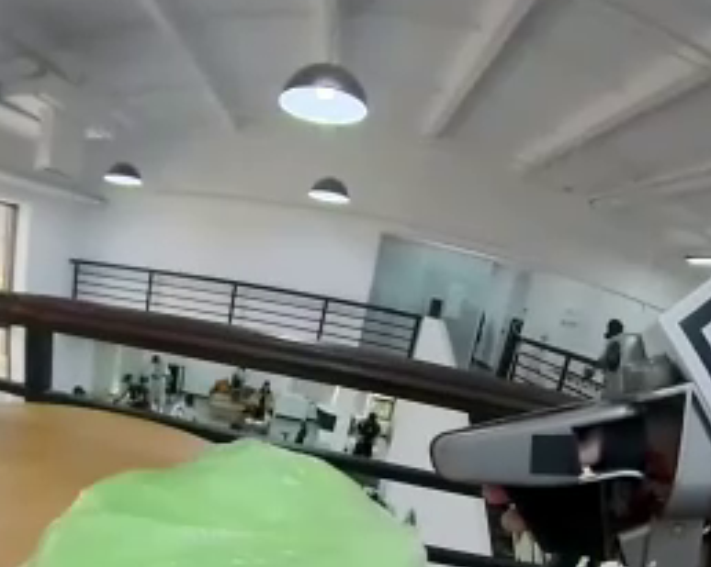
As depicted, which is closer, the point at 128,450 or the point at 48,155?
the point at 128,450

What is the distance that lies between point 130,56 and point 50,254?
337.9 centimetres

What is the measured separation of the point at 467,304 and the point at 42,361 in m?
6.63

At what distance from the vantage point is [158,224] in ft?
20.67

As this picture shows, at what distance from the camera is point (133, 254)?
6272 millimetres

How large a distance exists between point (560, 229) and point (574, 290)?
1.01m

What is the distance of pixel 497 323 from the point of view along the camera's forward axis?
22.779 feet

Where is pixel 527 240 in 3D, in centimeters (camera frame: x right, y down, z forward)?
(272.5, -72.9, 691.4)

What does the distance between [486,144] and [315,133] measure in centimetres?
251.6

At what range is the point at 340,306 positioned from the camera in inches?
259.82

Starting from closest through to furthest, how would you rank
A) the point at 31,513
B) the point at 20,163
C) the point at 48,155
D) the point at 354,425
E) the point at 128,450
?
the point at 31,513, the point at 128,450, the point at 48,155, the point at 20,163, the point at 354,425

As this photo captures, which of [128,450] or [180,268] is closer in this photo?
[128,450]

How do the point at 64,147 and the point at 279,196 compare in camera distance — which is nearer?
the point at 64,147

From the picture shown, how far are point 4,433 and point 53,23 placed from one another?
465.4 centimetres

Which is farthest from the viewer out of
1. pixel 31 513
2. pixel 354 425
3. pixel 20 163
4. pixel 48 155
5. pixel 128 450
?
pixel 354 425

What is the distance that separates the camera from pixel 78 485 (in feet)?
1.49

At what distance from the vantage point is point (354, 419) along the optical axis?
610.2 centimetres

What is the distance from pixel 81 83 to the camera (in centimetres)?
448.5

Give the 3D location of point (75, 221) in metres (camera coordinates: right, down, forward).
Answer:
(-4.579, -1.295, 6.115)

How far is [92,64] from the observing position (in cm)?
422.8

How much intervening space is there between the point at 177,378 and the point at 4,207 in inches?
153.73

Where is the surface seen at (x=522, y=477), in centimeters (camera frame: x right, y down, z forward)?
(9.1, 9.4, 20.3)

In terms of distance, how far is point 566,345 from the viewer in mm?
6988
